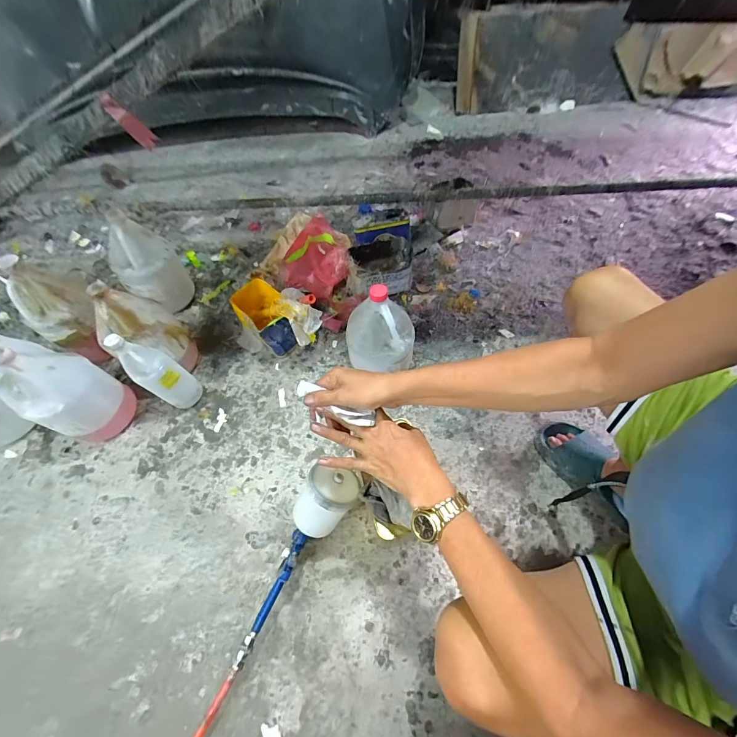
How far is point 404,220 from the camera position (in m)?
0.98

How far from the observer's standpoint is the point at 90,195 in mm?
1271

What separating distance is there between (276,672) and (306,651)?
0.190ft

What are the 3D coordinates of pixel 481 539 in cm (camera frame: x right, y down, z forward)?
(11.8, 17.7, 36.3)

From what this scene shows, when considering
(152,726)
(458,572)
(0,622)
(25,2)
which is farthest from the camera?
(25,2)

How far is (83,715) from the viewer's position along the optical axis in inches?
23.64

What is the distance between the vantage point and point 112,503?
0.77 metres

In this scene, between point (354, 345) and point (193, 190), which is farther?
point (193, 190)

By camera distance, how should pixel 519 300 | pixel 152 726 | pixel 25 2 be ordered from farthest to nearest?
pixel 25 2 → pixel 519 300 → pixel 152 726

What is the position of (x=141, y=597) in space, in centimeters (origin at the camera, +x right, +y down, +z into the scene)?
(-43.6, 44.0, 68.2)

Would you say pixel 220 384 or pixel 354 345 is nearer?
pixel 354 345

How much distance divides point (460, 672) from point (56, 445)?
0.97 m

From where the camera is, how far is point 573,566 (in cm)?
45.1

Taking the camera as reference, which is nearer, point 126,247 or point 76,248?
point 126,247

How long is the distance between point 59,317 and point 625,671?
1.15 meters

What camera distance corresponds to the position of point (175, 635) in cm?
65.2

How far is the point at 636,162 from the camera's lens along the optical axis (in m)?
1.24

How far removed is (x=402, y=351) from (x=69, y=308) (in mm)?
780

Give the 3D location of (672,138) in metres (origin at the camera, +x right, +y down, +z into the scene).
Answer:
(1.158, -0.877, 1.300)

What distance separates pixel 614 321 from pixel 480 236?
662mm

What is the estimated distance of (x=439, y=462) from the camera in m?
0.79

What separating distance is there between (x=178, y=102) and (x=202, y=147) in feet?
0.50

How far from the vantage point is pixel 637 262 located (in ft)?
3.42
